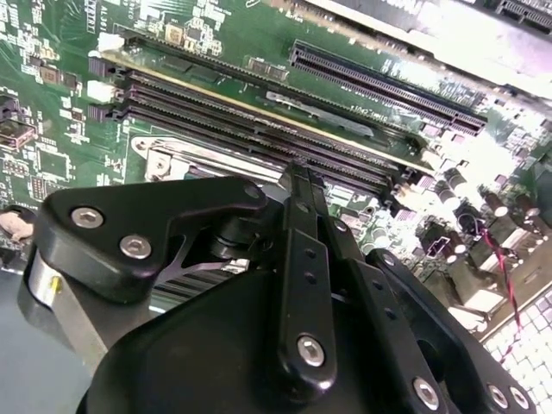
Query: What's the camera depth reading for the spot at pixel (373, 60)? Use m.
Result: 0.144 m
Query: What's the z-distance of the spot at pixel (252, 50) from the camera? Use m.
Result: 0.145 m
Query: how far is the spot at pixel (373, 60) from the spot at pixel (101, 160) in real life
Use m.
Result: 0.144 m
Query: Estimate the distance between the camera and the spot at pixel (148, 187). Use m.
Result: 0.090 m
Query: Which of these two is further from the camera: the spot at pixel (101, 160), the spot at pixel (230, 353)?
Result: the spot at pixel (101, 160)
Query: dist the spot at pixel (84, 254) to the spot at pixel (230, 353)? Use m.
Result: 0.034 m
